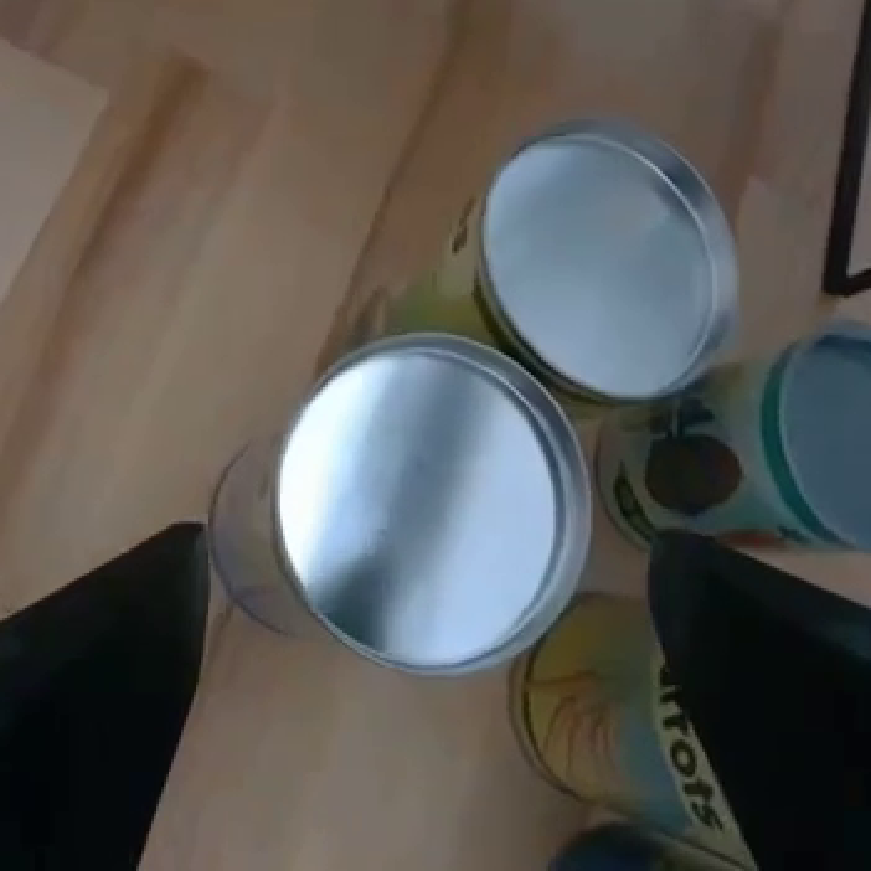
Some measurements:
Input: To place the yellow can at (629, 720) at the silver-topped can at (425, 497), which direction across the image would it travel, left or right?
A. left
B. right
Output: A
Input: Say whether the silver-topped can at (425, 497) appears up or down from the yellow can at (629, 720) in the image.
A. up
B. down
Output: A
